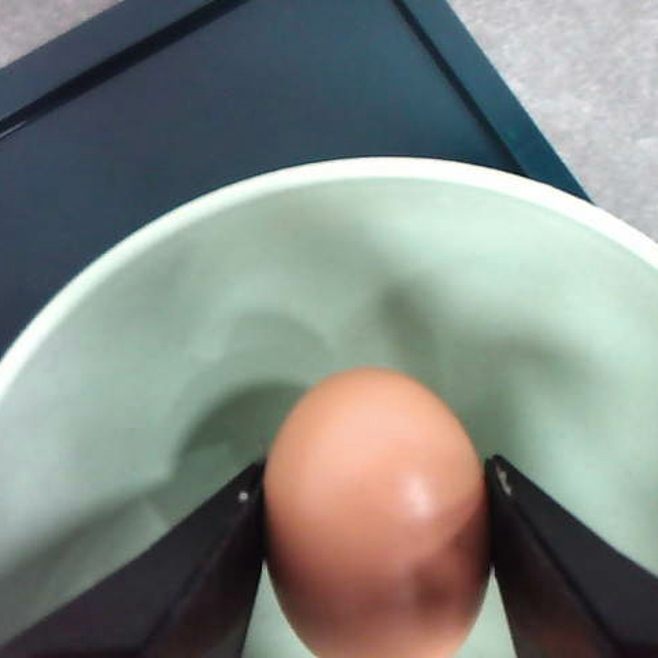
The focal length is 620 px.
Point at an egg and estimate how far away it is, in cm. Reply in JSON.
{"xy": [376, 496], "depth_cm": 10.4}
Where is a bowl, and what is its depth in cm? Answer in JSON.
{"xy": [587, 359], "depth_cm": 11.9}
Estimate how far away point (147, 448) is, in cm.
12.2
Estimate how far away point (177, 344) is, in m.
0.12
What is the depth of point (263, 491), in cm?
11.3
